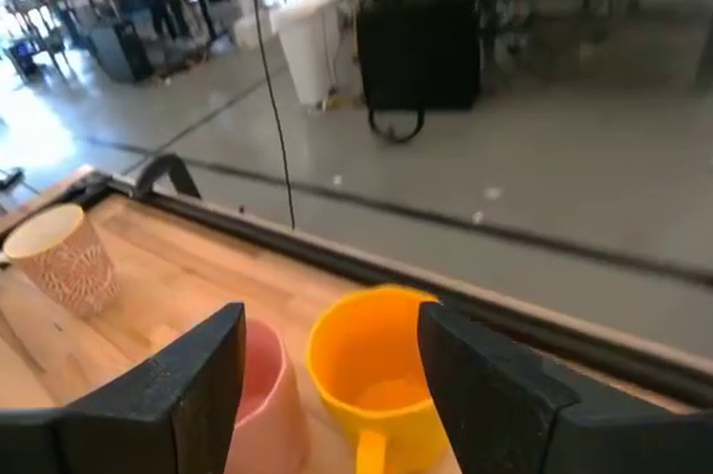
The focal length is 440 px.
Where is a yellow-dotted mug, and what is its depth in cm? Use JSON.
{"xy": [366, 368], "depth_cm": 32.4}
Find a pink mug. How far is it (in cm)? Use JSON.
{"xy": [267, 453], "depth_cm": 27.2}
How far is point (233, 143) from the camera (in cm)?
278.8
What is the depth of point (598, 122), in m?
2.053
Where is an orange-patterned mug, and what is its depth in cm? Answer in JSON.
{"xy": [52, 248], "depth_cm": 42.9}
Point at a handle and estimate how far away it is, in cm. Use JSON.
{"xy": [371, 439], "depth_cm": 24.0}
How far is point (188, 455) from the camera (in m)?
0.065
